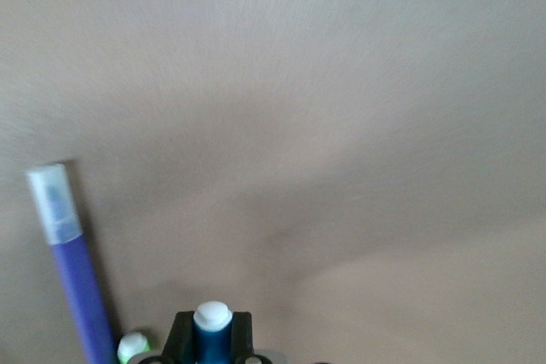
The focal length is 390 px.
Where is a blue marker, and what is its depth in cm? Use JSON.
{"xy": [49, 181], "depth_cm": 17.4}
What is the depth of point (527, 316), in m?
0.22
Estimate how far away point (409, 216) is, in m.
0.20
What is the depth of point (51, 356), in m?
0.21
